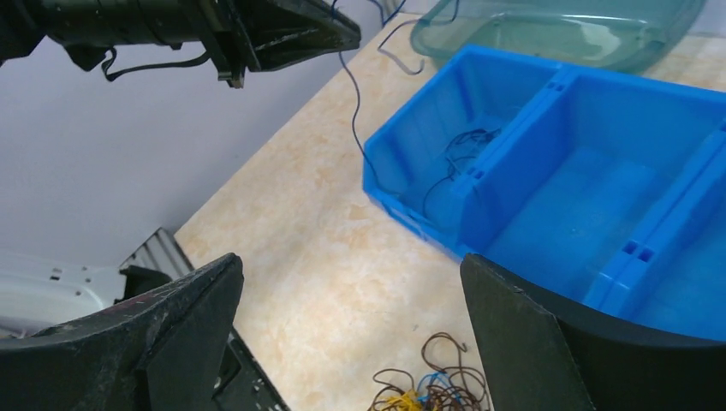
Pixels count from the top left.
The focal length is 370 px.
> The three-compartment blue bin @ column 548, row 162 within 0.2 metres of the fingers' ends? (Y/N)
N
